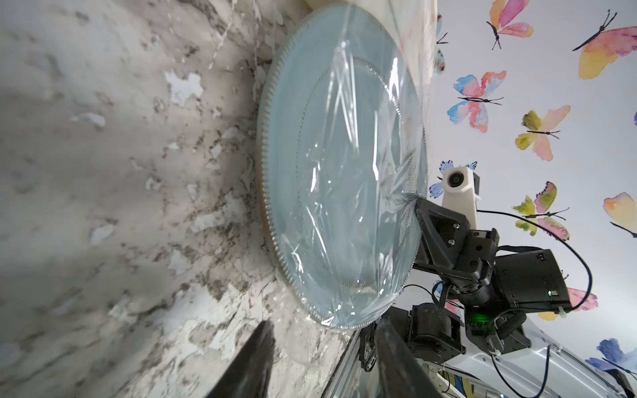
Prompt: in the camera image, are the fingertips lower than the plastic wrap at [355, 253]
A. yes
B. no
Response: A. yes

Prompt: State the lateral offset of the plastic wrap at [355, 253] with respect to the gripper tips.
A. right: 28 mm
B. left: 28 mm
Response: A. right: 28 mm

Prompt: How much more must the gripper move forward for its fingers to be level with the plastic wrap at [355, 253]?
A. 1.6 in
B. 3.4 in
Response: B. 3.4 in

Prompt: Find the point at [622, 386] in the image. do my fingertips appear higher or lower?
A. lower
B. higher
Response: B. higher

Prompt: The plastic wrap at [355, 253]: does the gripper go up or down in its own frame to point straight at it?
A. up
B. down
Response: B. down

